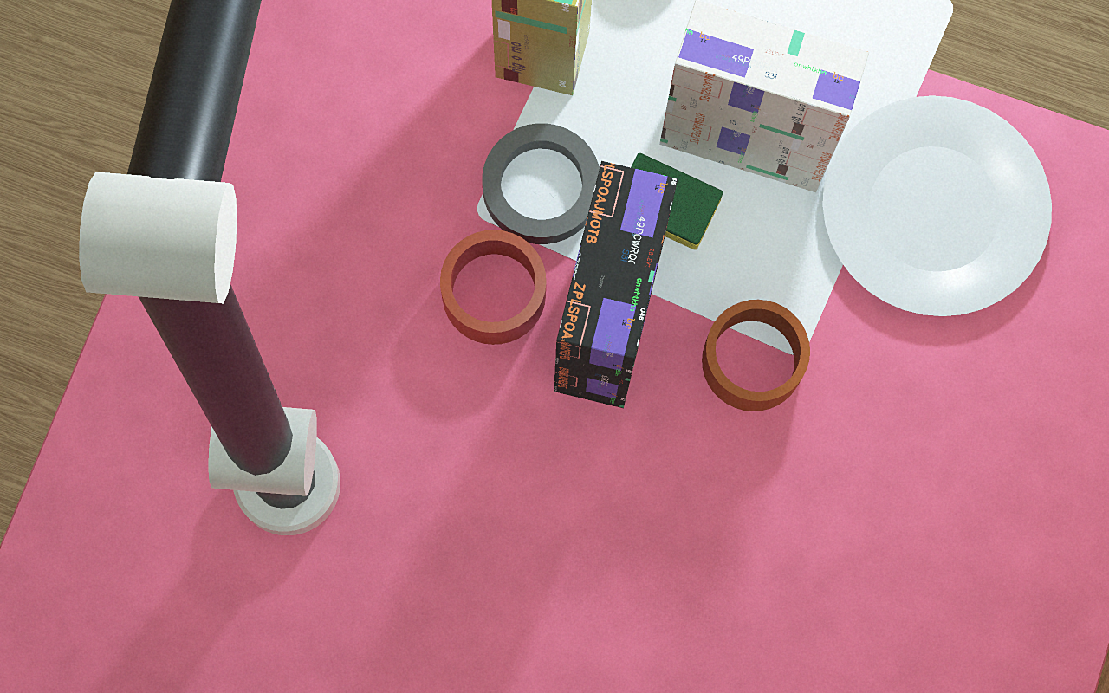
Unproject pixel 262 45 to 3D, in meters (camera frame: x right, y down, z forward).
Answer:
(-0.275, -0.284, 2.001)

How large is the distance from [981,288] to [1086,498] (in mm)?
212

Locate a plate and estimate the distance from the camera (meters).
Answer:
(937,205), 1.968 meters

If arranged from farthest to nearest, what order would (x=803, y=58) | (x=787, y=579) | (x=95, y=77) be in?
(x=95, y=77) → (x=787, y=579) → (x=803, y=58)

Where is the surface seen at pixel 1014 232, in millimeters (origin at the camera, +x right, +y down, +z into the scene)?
(425, -105, 1956)

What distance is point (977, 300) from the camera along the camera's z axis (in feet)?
6.353

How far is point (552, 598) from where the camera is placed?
6.195 ft

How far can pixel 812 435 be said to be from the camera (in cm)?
192.3

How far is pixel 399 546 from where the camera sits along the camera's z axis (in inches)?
74.69

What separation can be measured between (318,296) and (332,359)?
0.061 m

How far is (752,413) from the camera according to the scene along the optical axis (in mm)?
1927

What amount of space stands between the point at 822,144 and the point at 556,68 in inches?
10.20

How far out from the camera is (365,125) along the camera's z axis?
198.4 cm

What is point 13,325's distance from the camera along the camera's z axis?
278.5 cm

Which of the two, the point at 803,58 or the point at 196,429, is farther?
the point at 196,429

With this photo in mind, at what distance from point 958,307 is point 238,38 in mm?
866

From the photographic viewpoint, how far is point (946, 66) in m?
2.879

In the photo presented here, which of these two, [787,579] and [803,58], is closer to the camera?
[803,58]

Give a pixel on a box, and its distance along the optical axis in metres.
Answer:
[760, 95], 1.780 metres
